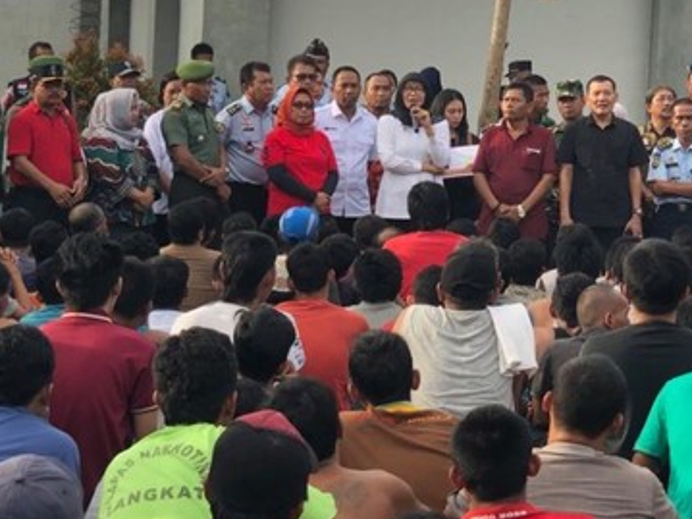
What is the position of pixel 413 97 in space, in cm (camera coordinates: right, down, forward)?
(46, -111, 1339)

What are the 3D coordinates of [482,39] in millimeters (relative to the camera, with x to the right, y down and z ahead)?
(1367, -2195, 19544)

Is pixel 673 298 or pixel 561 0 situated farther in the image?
pixel 561 0

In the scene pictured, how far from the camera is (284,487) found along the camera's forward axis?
170 inches

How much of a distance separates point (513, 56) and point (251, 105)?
264 inches

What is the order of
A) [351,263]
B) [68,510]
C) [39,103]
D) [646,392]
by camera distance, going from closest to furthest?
[68,510]
[646,392]
[351,263]
[39,103]

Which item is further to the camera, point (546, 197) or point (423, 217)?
point (546, 197)

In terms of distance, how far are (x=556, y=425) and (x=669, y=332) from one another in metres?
1.55

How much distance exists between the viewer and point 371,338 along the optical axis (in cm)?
628

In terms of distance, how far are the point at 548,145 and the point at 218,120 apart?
2.25 metres

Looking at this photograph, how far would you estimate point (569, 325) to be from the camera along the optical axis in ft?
28.4

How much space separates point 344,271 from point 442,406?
203 centimetres

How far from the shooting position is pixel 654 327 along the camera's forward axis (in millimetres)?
7161

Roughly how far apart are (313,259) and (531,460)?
289 centimetres

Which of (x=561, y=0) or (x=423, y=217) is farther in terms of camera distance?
(x=561, y=0)

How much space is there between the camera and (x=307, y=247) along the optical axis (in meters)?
7.96

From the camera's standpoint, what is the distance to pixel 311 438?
17.7 feet

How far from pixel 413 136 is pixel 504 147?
0.63 m

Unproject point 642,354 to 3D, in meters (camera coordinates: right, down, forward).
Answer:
(1.08, 0.34, 7.09)

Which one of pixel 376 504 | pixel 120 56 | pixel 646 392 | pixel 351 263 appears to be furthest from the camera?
pixel 120 56

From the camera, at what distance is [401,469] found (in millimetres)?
6254

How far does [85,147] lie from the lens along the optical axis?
516 inches

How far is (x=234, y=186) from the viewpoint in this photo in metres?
13.3
